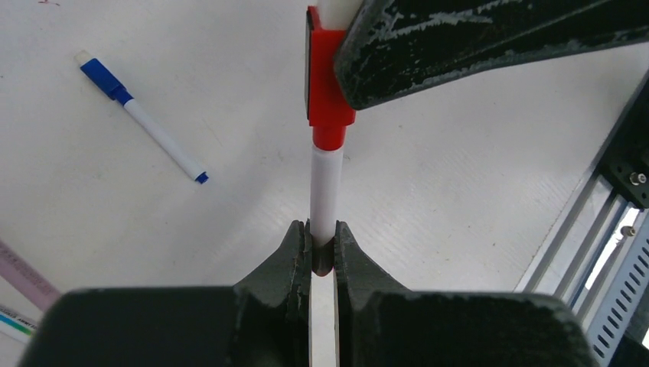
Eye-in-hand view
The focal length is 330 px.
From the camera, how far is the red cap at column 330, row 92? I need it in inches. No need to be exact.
3 inches
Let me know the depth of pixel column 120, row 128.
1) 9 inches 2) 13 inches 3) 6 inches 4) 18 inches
1)
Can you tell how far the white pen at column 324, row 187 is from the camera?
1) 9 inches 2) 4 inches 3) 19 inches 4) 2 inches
2)
